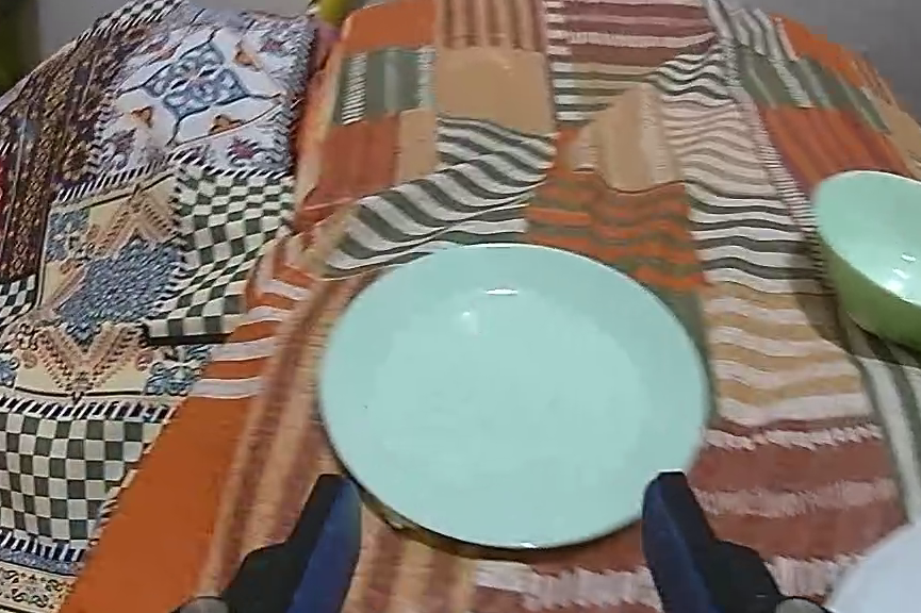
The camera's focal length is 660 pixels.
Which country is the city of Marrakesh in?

Morocco

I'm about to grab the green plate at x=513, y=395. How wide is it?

About 18.4 cm

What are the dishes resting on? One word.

Cloth

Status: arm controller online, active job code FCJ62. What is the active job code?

The active job code is FCJ62.

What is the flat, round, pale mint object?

A plate

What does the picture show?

A gripper is positioned over a mint-green plate on a colorful patterned cloth, with a green bowl to the right and patterned fabric to the left.

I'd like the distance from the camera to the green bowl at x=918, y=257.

About 36.9 cm

